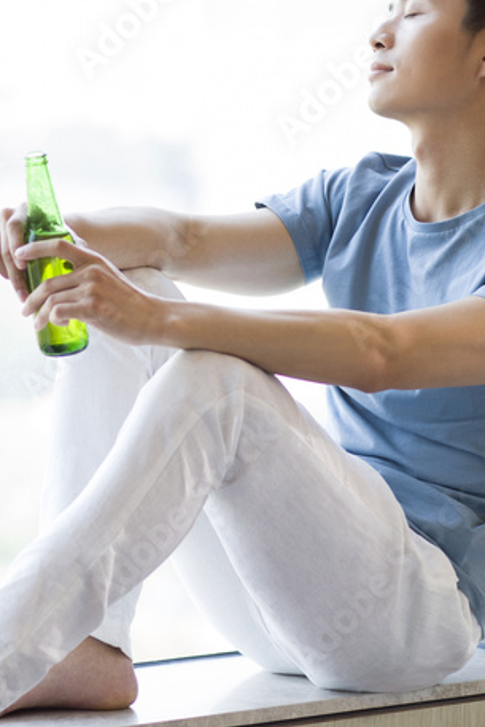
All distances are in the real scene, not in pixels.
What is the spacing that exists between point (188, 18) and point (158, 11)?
49mm

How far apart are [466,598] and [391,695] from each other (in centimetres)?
15

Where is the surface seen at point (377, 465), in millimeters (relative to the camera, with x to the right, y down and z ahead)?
(171, 128, 1980)

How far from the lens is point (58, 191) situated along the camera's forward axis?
2.08 meters

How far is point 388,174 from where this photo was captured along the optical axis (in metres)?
2.21

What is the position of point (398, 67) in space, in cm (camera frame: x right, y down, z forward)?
(21, -39, 206)

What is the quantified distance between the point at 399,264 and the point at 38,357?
50 centimetres

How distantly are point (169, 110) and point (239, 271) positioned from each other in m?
0.25

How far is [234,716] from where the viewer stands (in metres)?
1.78

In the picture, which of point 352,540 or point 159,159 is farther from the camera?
point 159,159

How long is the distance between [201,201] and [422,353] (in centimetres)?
60

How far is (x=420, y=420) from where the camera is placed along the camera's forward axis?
197cm

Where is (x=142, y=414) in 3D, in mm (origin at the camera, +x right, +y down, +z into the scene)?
(-103, 52, 1608)

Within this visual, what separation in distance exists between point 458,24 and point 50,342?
0.74m

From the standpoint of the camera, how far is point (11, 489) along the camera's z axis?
6.94ft

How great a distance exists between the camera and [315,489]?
170 centimetres

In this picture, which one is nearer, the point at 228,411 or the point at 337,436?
the point at 228,411

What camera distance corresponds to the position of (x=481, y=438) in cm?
194

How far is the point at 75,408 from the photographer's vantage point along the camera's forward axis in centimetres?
177

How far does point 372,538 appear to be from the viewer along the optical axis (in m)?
1.75

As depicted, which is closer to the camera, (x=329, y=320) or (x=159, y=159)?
(x=329, y=320)
